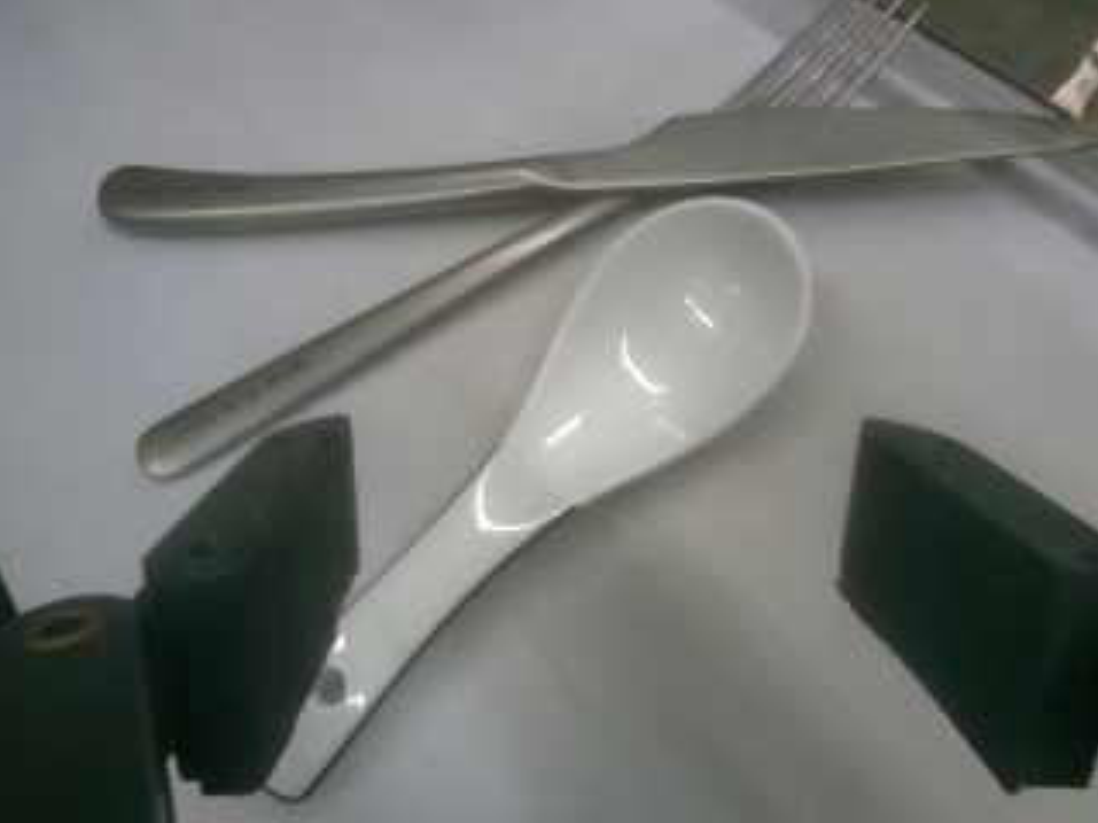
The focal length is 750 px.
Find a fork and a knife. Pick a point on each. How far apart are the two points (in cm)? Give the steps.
Fork: pixel (824, 67), depth ≈ 19.0 cm
Knife: pixel (707, 153), depth ≈ 16.8 cm
Gap across the image ≈ 4.6 cm
Depth gap = 19.0 - 16.8 = 2.2 cm
Straight-line distance = √(gap across the image² + depth gap²) = √(4.6² + 2.2²) = 5.1 cm
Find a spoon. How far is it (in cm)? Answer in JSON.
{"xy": [683, 332], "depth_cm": 14.8}
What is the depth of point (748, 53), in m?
0.194
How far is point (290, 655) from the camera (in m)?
0.077
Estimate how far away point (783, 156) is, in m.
0.165
